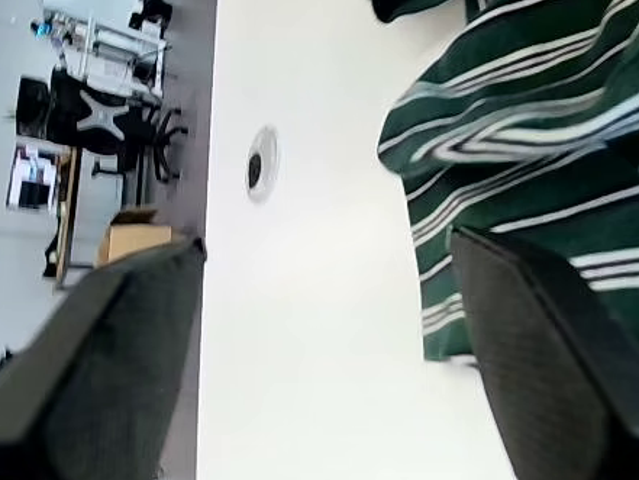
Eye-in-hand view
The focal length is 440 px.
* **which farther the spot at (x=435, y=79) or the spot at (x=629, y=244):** spot at (x=435, y=79)
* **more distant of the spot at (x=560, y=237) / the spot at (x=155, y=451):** spot at (x=560, y=237)
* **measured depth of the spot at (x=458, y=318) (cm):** 18
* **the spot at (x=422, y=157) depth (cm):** 17
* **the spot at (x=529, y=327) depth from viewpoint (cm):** 7
